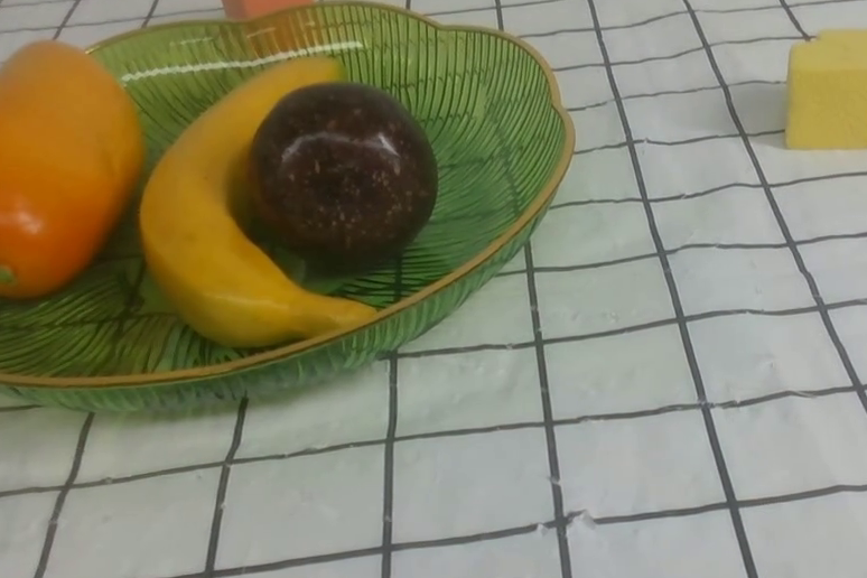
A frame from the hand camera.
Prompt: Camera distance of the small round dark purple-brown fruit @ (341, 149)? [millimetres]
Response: About 331 mm from the camera.

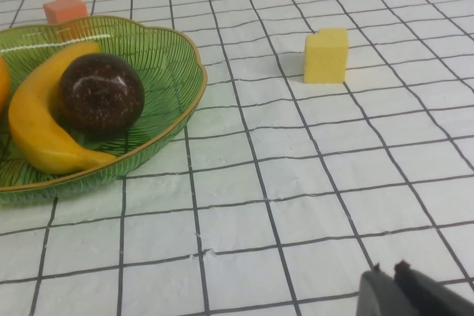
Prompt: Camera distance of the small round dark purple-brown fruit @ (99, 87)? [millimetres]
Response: About 331 mm from the camera.

